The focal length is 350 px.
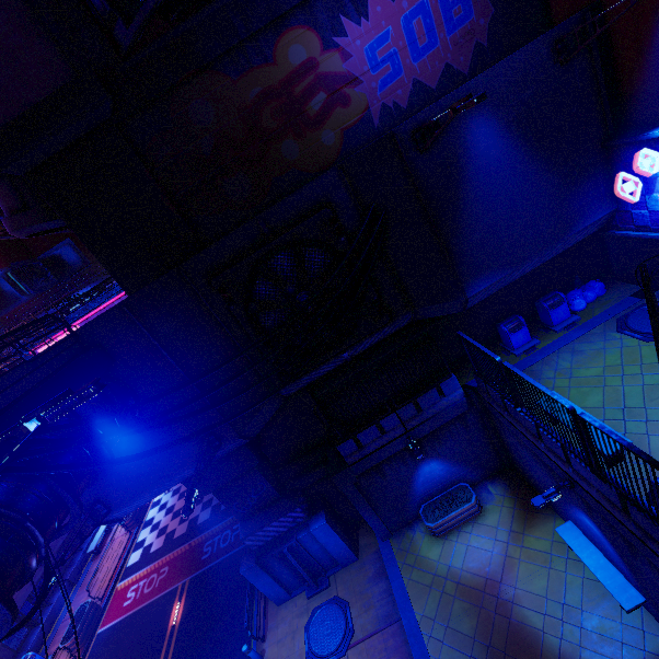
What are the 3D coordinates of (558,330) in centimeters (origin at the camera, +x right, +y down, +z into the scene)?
(865, 4, 1297)

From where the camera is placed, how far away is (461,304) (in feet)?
38.2

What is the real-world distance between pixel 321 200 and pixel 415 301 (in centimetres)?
464

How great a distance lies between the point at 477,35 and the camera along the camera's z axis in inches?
436

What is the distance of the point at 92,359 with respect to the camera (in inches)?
369

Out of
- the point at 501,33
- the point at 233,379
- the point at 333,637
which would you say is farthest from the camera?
the point at 333,637

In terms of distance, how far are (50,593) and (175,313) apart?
82.9 feet

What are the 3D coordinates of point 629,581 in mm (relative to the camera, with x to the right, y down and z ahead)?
(7922, 6654, 8870)

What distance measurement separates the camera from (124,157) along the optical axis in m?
10.7

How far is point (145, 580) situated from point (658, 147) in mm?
30055

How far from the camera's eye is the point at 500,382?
10.3 meters

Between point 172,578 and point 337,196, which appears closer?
point 337,196

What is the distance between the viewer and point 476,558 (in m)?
12.0

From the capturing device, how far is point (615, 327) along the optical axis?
11.8 m

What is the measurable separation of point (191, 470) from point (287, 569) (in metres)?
6.32

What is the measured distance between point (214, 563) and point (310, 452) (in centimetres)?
1016

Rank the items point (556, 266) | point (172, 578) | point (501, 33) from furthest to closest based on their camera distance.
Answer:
1. point (172, 578)
2. point (556, 266)
3. point (501, 33)

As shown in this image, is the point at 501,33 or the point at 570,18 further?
the point at 501,33

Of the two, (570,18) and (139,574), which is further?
(139,574)

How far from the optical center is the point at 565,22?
911 cm

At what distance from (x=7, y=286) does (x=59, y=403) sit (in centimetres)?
6539

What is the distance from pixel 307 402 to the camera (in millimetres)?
14127

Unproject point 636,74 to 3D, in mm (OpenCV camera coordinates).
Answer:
(8126, -6715, 9206)
